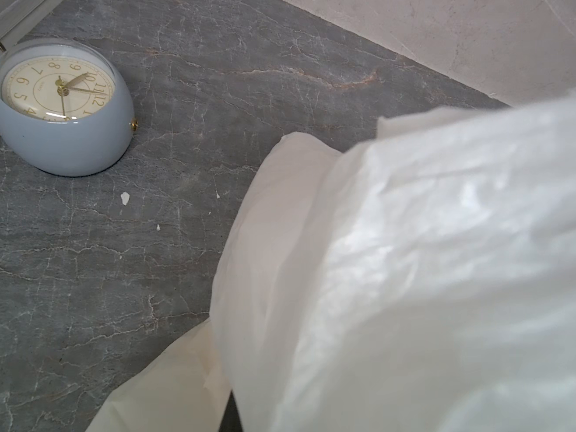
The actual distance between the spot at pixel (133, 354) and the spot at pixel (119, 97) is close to 6.4 inches.
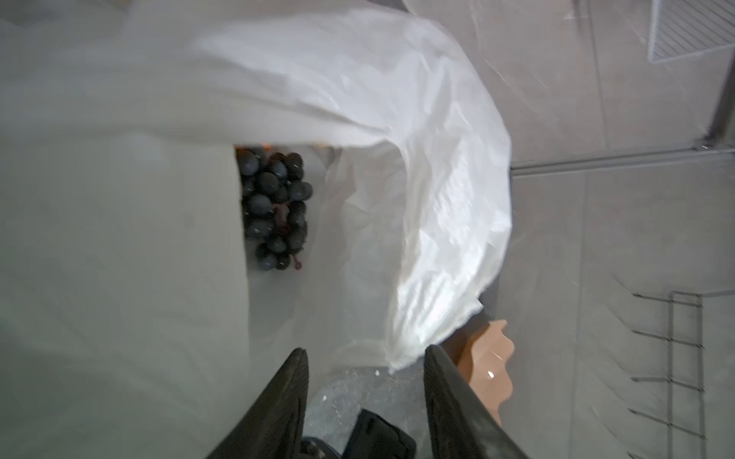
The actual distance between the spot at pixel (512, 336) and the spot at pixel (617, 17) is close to 28.0 inches.
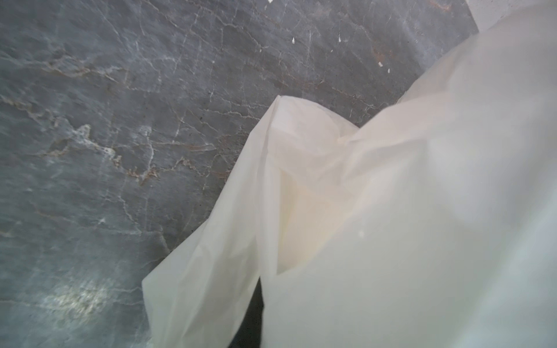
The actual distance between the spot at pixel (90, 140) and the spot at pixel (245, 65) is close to 3.8 inches.
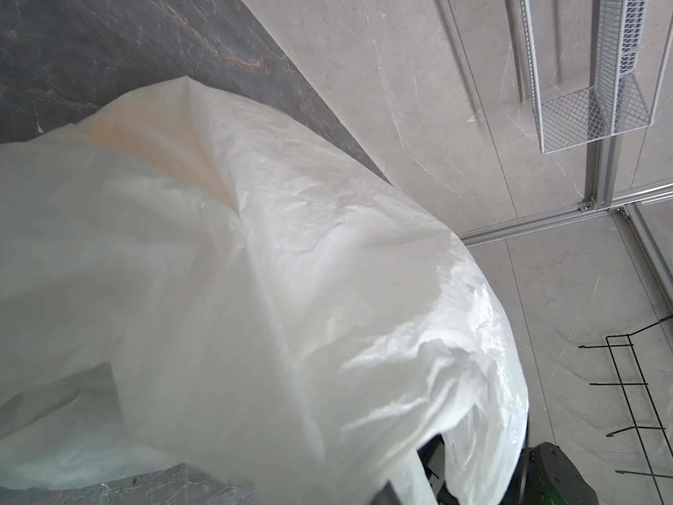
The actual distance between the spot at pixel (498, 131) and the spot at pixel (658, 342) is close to 22.5 inches.
